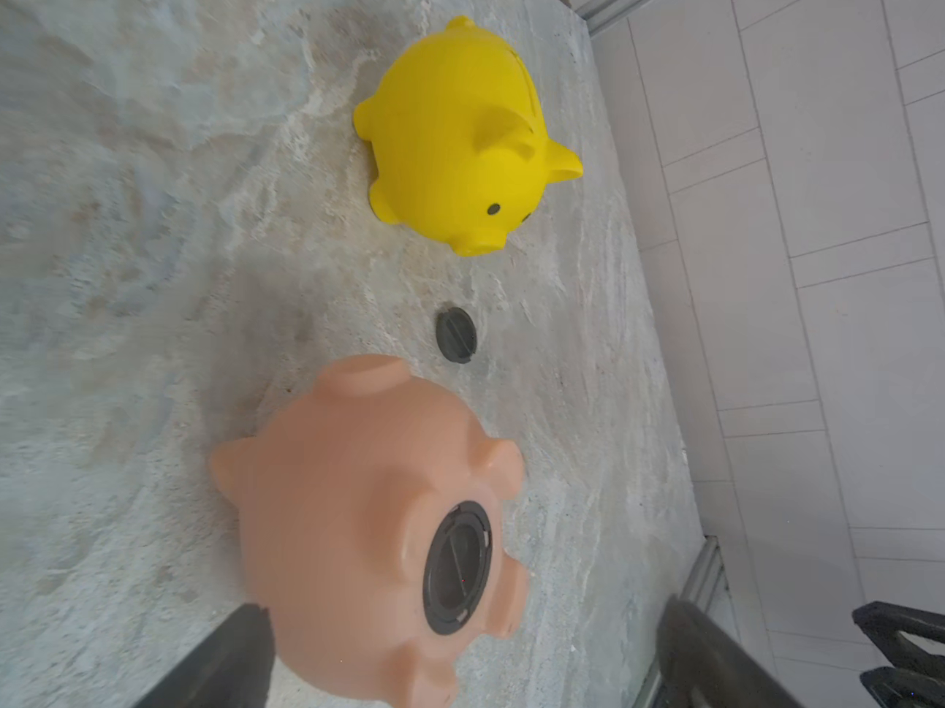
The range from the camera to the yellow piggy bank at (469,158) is 25.5 centimetres.
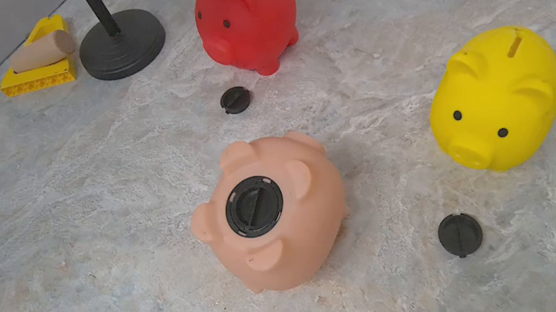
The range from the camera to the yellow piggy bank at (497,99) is 30.1 centimetres.
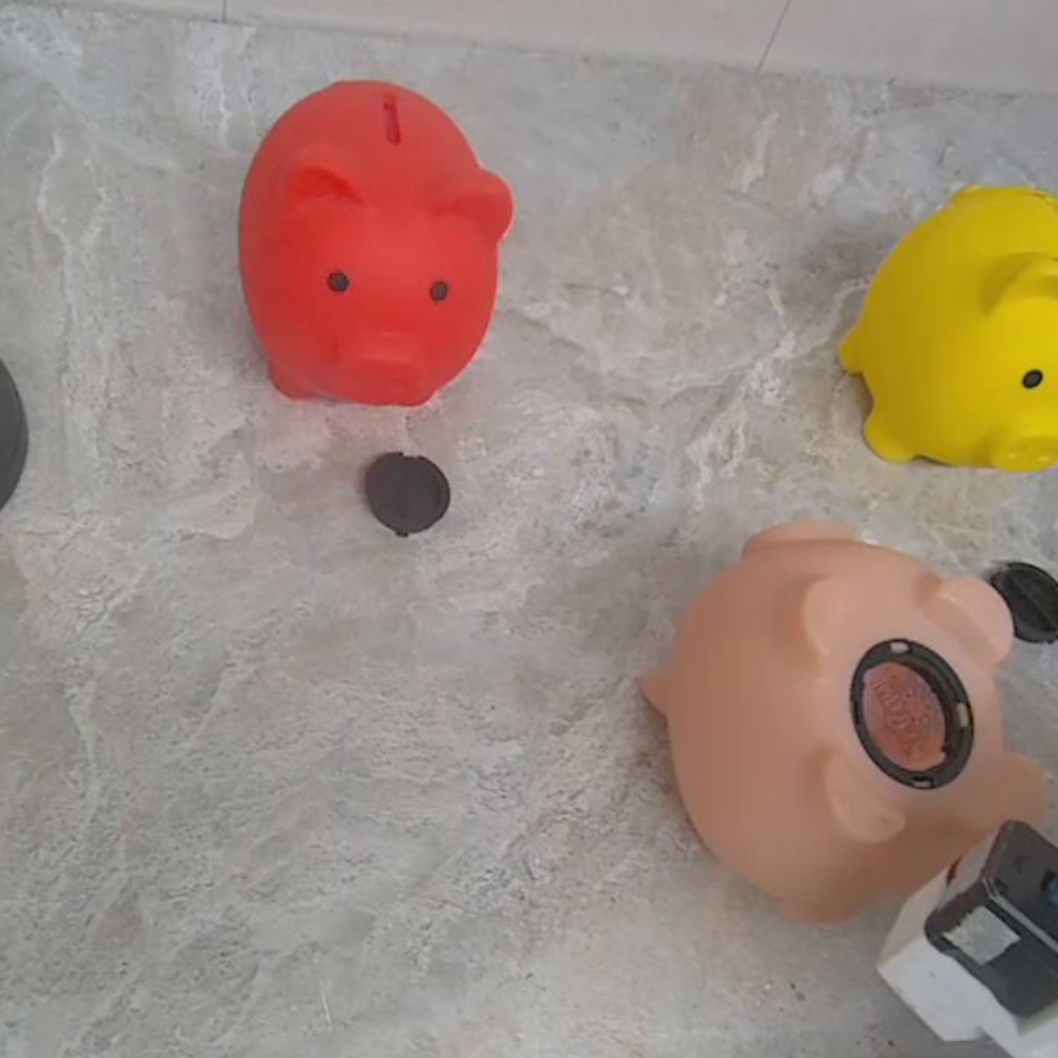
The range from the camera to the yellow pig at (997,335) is 43.0 centimetres.
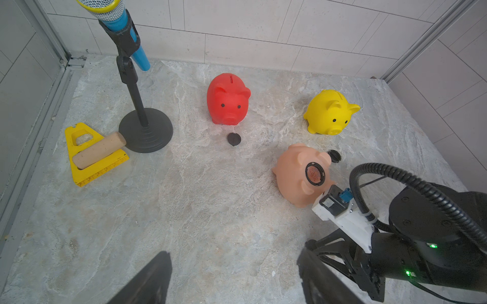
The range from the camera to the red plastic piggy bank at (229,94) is 37.2 centimetres.
